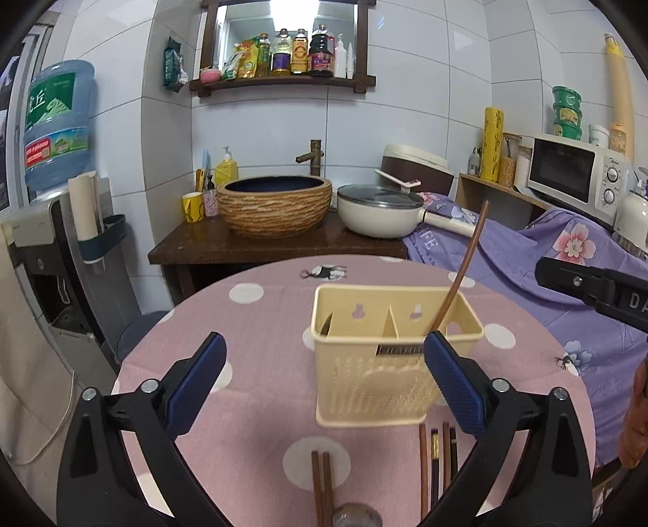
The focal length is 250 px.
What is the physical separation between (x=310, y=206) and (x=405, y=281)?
34.2 cm

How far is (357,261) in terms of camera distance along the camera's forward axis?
0.62 metres

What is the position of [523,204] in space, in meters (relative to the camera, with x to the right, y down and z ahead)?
(0.901, -0.257, 0.834)

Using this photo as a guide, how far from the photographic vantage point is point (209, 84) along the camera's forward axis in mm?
720

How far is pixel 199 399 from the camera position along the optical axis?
7.4 cm

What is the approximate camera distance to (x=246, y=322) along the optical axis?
1.319 feet

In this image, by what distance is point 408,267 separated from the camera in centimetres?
59.2

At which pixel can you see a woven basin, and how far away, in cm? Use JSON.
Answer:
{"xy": [276, 207], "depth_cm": 65.0}

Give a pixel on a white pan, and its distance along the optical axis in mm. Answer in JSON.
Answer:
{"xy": [381, 215], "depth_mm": 679}

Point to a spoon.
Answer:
(357, 517)

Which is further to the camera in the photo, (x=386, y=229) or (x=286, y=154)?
(x=286, y=154)

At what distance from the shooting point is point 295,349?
355 millimetres

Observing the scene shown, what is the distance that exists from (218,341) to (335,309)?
151 millimetres

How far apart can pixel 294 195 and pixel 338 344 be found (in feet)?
1.78

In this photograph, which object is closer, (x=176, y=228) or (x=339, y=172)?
(x=176, y=228)

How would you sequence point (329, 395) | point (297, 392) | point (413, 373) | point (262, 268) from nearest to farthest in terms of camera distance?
point (413, 373) < point (329, 395) < point (297, 392) < point (262, 268)

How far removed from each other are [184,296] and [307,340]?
0.56 metres

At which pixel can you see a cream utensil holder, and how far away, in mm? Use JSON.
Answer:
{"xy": [377, 365], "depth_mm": 182}

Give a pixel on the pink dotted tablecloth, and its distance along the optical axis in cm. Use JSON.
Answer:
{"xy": [263, 324], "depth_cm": 39.9}

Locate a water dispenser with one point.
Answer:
(57,134)

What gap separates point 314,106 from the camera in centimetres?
90.2

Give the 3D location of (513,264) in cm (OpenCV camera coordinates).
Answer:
(57.8, 1.0, 60.1)

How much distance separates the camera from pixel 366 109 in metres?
0.93
